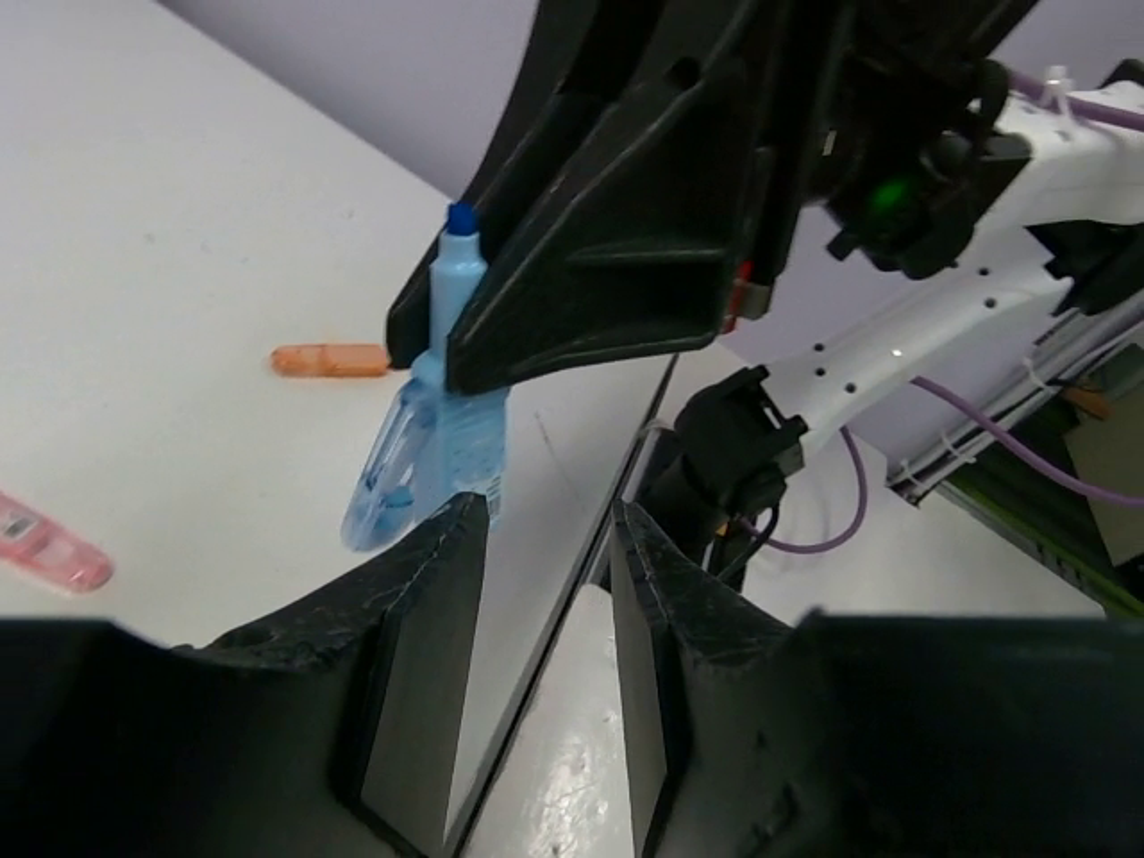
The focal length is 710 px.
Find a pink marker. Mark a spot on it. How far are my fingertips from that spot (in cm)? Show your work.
Where the fingertips would meet: at (543, 514), depth ~ 14.9 cm
Pink marker: at (33, 540), depth ~ 34.6 cm
Forward = object depth - fingertip depth = 34.6 - 14.9 = 19.7 cm
Right of the fingertips ~ -26.2 cm
Down from the fingertips ~ 3.6 cm
Distance = sqrt(forward**2 + right**2 + down**2) = sqrt(19.7**2 + (-26.2)**2 + 3.6**2) = 33.0 cm
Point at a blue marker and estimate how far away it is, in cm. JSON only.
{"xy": [438, 447], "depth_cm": 15.1}
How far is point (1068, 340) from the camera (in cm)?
64.9
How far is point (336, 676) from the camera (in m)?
0.06
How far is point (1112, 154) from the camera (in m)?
0.33
